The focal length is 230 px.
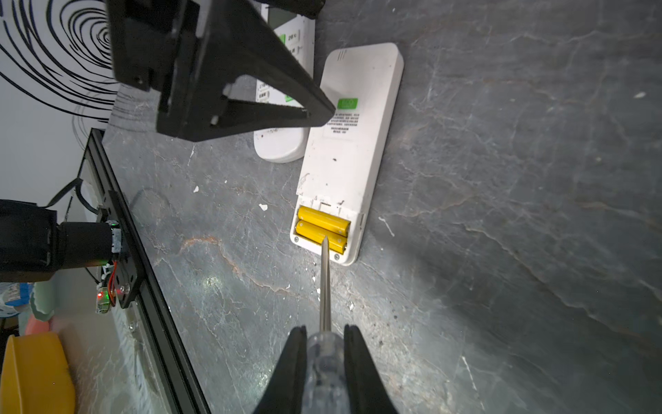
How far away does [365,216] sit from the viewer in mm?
157

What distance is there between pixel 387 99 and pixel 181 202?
273mm

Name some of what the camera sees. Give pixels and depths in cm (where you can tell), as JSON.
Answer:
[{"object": "white face-down plastic remote", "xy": [352, 150], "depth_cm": 15.3}, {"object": "clear-handled steel screwdriver", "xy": [325, 286]}]

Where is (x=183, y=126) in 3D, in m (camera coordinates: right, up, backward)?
(-0.065, 0.035, -0.108)

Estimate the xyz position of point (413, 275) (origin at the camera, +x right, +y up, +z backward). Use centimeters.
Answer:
(5.5, -4.0, -14.2)

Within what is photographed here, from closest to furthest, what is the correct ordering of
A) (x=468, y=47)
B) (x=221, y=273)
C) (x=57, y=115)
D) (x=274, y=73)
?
(x=274, y=73)
(x=468, y=47)
(x=221, y=273)
(x=57, y=115)

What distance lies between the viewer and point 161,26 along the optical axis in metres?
0.090

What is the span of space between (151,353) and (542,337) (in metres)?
0.390

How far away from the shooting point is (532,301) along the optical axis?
112 mm

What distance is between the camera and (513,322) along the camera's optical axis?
0.115 meters

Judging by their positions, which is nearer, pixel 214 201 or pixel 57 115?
pixel 214 201

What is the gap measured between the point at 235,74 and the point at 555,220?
0.157 metres

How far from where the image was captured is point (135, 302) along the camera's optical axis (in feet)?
1.093

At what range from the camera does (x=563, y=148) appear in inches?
4.37

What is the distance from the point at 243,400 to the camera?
0.208m

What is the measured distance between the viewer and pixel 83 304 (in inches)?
17.44

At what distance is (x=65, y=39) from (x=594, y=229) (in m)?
0.738

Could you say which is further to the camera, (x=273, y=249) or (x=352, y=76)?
(x=273, y=249)
